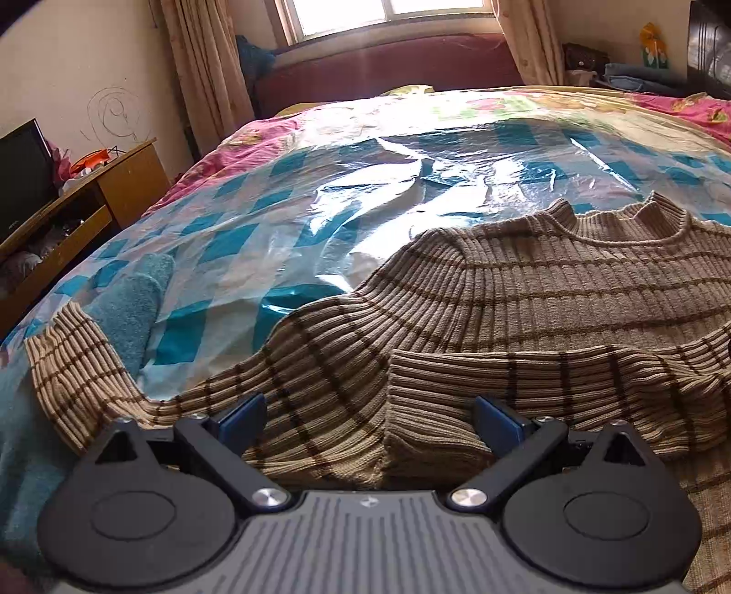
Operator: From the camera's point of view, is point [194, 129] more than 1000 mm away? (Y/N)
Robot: Y.
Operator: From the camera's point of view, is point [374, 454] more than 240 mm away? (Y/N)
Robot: N.
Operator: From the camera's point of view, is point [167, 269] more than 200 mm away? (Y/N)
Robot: Y.
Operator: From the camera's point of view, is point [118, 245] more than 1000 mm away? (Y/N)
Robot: N.
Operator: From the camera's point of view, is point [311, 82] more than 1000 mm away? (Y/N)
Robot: Y.
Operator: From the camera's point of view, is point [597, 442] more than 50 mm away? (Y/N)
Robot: Y.
